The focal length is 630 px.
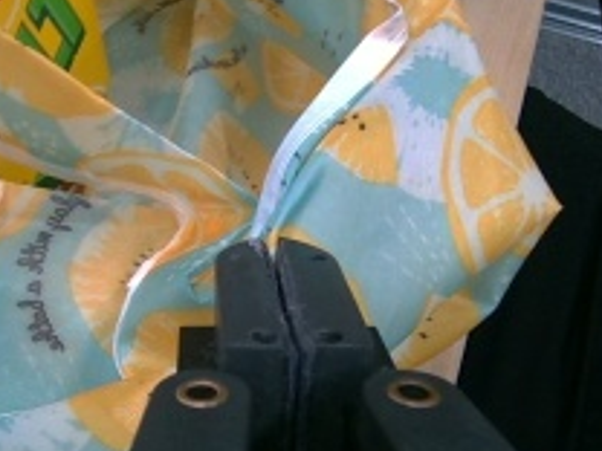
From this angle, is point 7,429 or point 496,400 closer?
point 7,429

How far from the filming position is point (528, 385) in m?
0.28

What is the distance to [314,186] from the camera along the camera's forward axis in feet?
0.39

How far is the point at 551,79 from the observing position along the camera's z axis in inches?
54.21

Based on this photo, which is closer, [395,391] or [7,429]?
[395,391]

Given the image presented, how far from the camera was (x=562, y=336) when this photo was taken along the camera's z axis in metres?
0.30

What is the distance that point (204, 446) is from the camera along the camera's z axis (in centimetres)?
6.2

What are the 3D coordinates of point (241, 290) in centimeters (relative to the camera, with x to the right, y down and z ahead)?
(-0.9, 1.0, 9.3)

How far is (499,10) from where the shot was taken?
12.29 inches

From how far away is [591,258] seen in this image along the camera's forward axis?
32.1 cm

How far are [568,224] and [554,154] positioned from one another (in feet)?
0.14

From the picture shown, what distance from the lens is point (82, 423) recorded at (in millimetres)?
109

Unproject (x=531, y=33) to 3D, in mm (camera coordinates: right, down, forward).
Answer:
(102, -86, 306)

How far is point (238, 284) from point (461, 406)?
37 millimetres

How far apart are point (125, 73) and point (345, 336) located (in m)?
0.19

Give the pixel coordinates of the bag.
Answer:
(27, 270)

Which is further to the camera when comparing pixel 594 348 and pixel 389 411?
pixel 594 348
